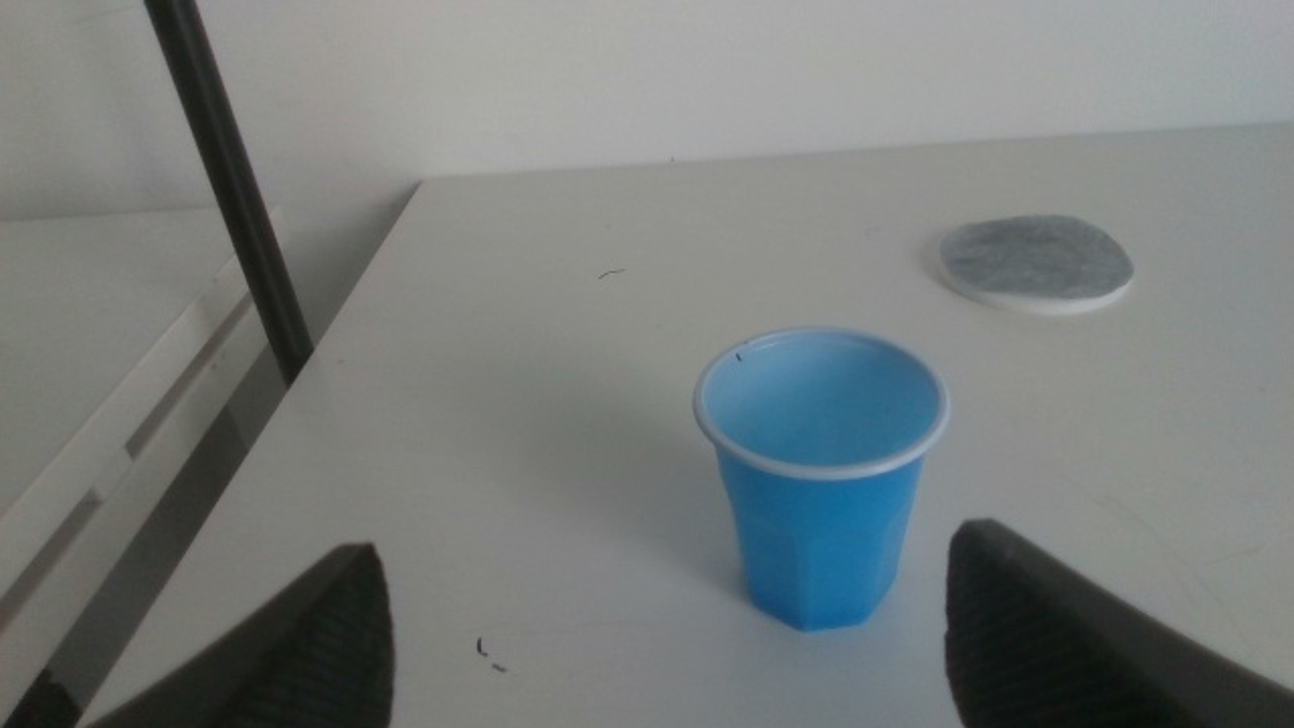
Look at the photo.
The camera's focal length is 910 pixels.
### How long is the cup please? Tell me briefly.
I make the cup about 9.2 cm.

### i need the depth for the cup
Tell me briefly.
Somewhere near 30.2 cm.

